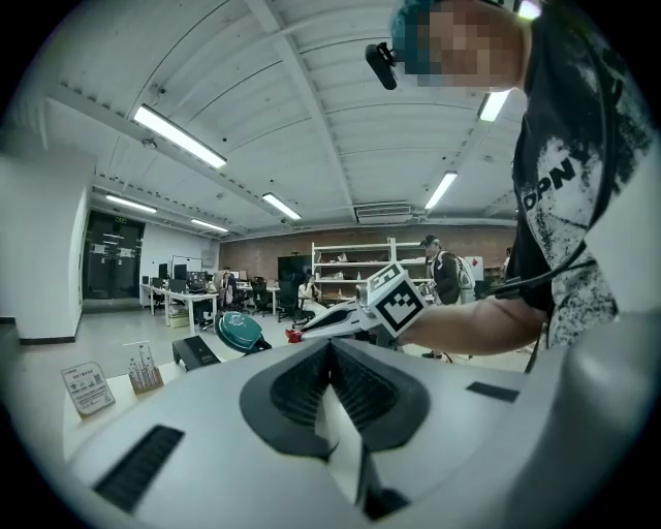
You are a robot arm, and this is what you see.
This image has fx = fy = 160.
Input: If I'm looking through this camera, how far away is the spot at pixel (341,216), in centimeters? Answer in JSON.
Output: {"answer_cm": 422.2}
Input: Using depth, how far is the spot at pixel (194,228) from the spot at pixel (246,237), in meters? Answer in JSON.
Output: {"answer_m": 1.771}
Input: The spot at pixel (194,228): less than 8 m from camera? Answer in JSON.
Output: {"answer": true}
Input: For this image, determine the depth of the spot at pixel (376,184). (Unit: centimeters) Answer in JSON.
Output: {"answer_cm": 279.4}
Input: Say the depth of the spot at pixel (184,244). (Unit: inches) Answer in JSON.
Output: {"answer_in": 153.3}
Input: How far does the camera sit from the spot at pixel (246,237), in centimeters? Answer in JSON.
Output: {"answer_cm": 462.8}
